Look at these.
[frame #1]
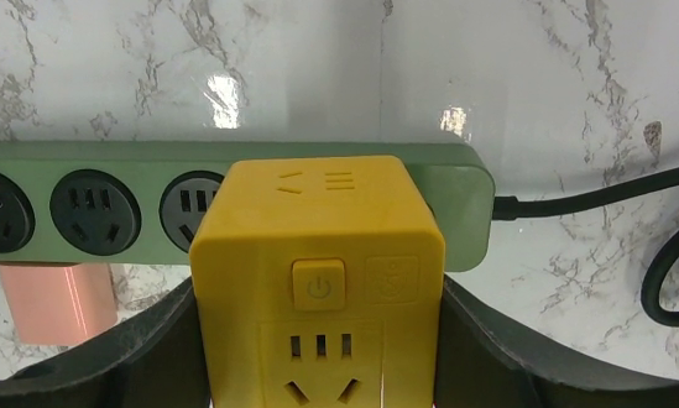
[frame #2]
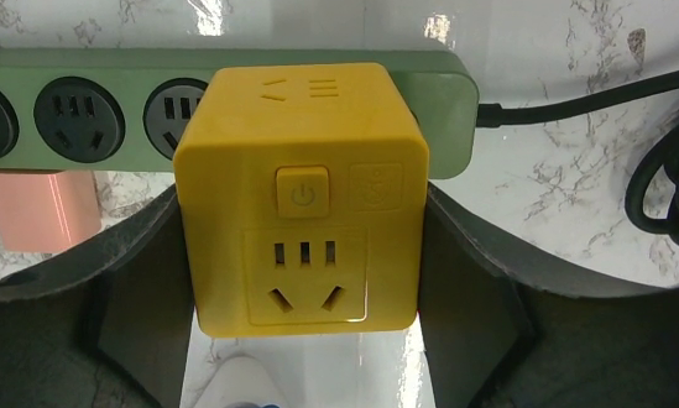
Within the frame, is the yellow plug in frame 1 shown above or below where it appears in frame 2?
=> Below
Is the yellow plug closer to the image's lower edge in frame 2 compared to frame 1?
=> No
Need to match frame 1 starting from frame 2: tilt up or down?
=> Up
